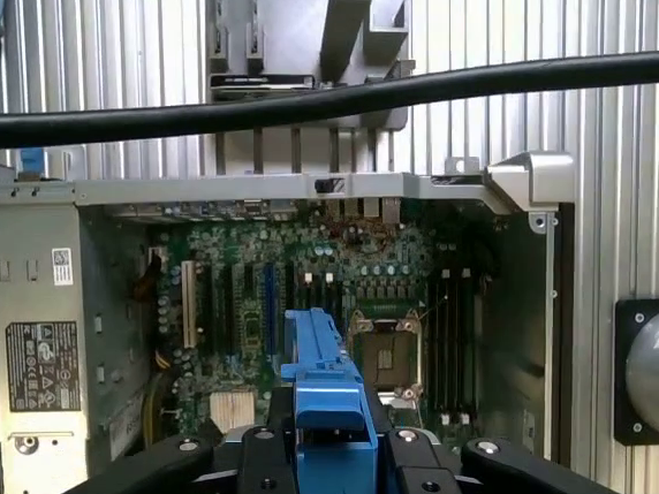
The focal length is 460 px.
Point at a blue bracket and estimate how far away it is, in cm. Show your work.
Position in the image: (338, 466)
Edges: (295, 421), (369, 410)
Size in pixels = √((369 - 295)² + (421 - 410)²) = 75 px
True size ≈ 2.0 cm
Distance from the camera = focal length × true size / size in pixels = 460 × 2.0 / 75 = 12.3 cm
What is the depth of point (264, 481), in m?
0.088
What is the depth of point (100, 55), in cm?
46.6
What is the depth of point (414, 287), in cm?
46.5
